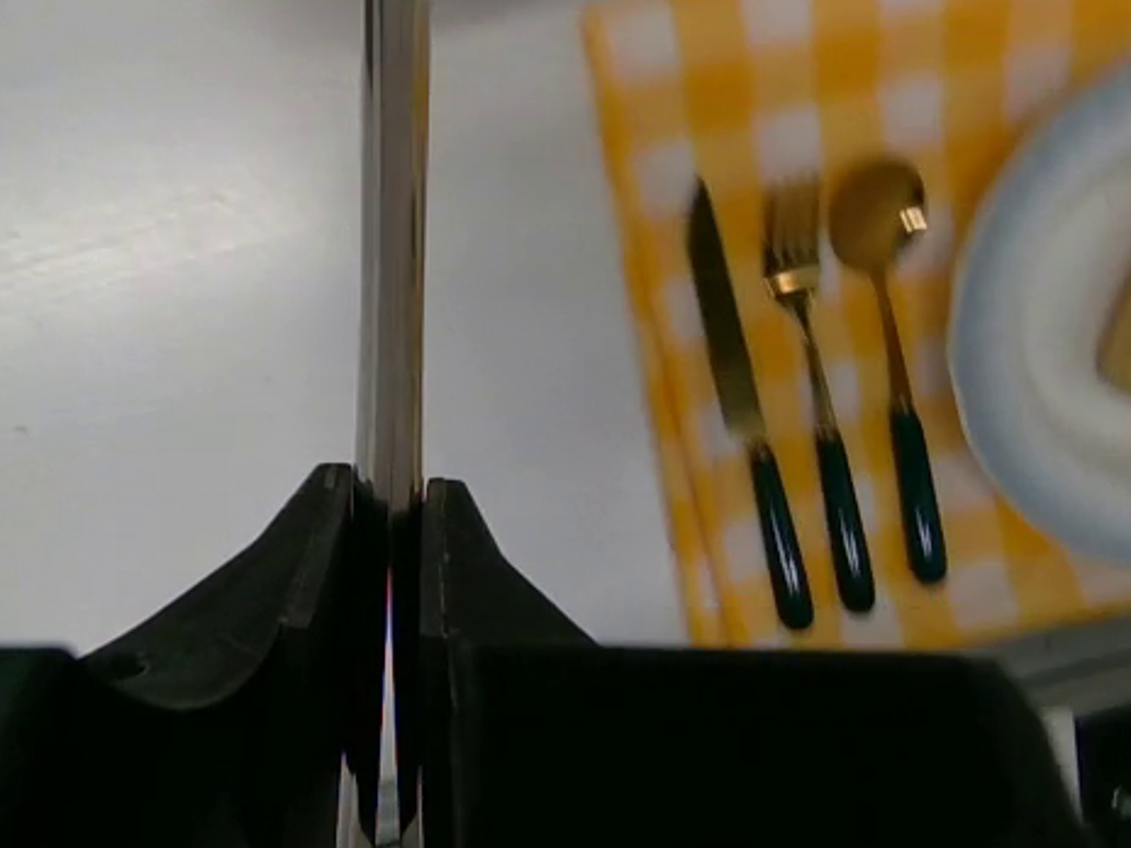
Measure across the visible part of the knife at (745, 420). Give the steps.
Actual size ≈ 18.4 cm
Edges: (692, 210), (799, 630)
Size in pixels = √((799 − 692)² + (630 − 210)²) = 433 px
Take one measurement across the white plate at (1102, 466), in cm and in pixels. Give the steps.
Actual size ≈ 17.3 cm
Edges: (1078, 101), (1078, 551)
Size in pixels = 551 − 101 = 450 px
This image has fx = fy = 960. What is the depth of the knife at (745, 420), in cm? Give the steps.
Depth = focal length × actual size / size in pixels = 960 × 18.4 / 433 = 40.8 cm
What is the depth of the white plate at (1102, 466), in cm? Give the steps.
Depth = focal length × actual size / size in pixels = 960 × 17.3 / 450 = 36.9 cm
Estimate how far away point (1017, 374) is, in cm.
37.0
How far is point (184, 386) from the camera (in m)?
0.38
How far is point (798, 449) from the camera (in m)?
0.40
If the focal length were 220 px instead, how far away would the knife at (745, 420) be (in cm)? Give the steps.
Depth = focal length × actual size / size in pixels = 220 × 18.4 / 433 = 9.3 cm
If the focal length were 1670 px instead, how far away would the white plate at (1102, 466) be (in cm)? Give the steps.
Depth = focal length × actual size / size in pixels = 1670 × 17.3 / 450 = 64.2 cm
